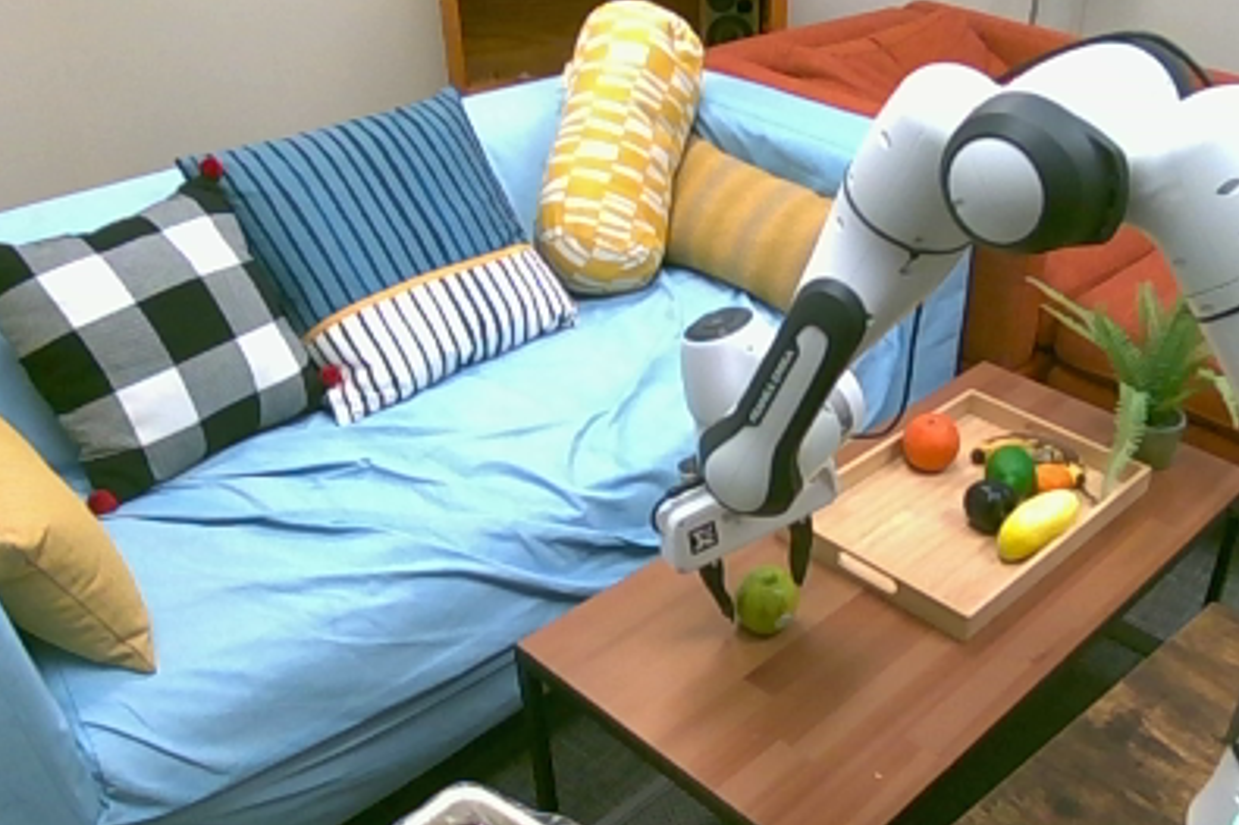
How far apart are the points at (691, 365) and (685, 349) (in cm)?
1.6
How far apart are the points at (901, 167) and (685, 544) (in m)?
0.482
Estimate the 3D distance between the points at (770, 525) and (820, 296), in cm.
37.9
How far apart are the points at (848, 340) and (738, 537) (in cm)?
36.1
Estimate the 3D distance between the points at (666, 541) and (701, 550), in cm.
3.8
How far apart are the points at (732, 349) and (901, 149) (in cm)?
29.6
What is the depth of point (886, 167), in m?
0.908
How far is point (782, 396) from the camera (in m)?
1.019
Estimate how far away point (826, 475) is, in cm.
129.4
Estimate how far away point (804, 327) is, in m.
0.979
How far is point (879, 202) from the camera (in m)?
0.923
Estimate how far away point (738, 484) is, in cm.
107.6
